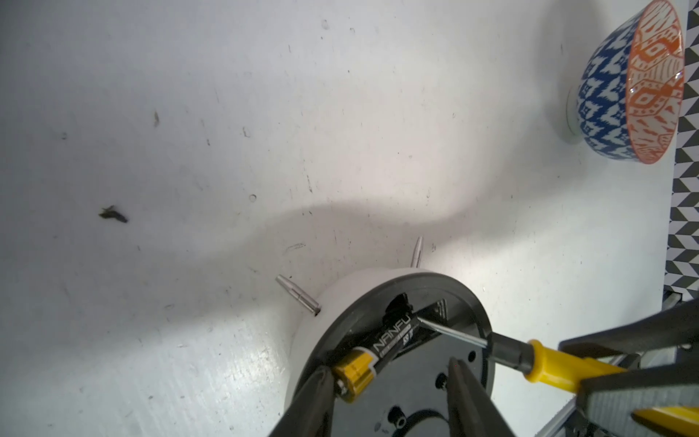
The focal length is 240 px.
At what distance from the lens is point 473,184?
201 mm

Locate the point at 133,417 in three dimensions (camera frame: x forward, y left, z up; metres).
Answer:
(0.115, 0.106, -0.086)

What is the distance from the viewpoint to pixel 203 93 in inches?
4.54

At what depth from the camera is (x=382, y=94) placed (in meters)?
0.16

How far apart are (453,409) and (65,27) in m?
0.20

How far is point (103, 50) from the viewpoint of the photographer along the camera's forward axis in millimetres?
99

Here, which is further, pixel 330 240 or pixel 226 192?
pixel 330 240

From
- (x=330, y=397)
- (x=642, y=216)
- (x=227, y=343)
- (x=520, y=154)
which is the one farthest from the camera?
(x=642, y=216)

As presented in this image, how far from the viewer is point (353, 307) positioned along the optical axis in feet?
0.36

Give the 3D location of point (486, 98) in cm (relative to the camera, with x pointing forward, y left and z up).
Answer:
(19.7, -10.5, 9.5)

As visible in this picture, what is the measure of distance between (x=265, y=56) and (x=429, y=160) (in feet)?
0.39

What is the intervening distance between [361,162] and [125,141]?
11.4 cm

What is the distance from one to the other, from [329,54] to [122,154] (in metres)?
0.11

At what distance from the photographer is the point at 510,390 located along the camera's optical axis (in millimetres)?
249

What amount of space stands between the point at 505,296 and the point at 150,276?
0.27 m

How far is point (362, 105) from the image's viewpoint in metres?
0.15

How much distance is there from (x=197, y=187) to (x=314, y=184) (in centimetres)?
5.8

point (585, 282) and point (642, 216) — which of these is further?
point (642, 216)

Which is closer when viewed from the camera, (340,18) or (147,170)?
(147,170)

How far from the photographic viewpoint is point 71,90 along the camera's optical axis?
9.7 centimetres

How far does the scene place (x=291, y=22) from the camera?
129 millimetres

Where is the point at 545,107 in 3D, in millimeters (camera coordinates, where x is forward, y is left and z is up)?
(231, -178, 103)

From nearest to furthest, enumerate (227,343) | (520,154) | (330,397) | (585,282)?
(330,397), (227,343), (520,154), (585,282)
